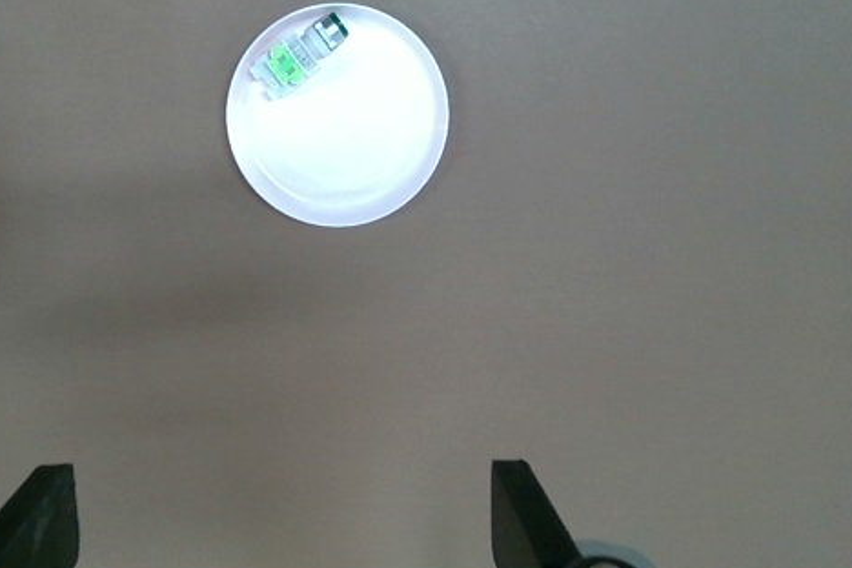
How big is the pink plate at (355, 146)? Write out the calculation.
Real span ≈ 18.4 cm
Opposite edges: (337, 4), (337, 226)
Span in the image = 226 − 4 = 222 px
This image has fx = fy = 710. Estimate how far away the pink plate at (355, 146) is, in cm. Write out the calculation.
Depth = focal length × real span ÷ span in the image = 710 × 18.4 ÷ 222 = 58.8 cm
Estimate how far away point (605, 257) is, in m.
0.627
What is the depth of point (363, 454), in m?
0.666
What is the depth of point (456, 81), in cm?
59.6
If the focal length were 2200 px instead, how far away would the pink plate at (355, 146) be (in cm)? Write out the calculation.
Depth = focal length × real span ÷ span in the image = 2200 × 18.4 ÷ 222 = 182.3 cm
